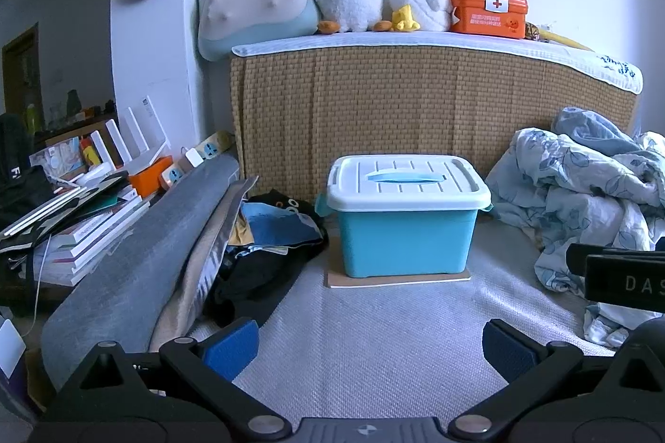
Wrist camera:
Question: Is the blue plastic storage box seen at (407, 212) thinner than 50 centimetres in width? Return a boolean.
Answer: True

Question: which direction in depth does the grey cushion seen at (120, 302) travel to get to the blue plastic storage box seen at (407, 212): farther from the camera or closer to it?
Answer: farther

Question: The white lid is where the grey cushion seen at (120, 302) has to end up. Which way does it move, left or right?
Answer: right

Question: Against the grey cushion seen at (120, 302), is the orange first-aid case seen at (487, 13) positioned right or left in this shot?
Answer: right

